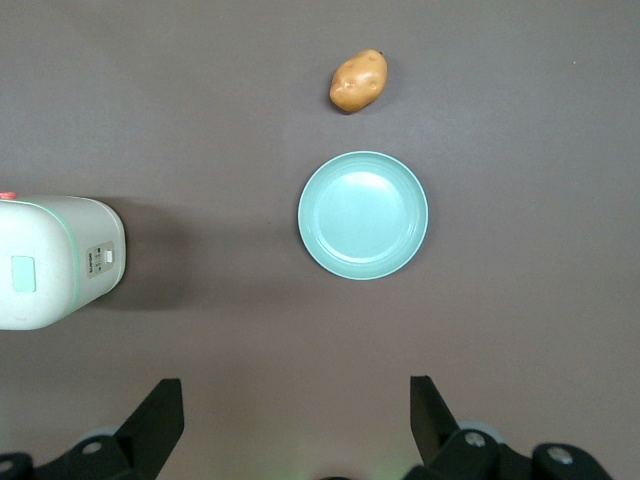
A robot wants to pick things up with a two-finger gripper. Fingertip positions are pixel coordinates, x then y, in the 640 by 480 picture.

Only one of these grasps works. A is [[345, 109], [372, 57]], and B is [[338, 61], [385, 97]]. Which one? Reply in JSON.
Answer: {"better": "B", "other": "too_narrow"}

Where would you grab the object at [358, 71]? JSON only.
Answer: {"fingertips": [[342, 57], [375, 108]]}

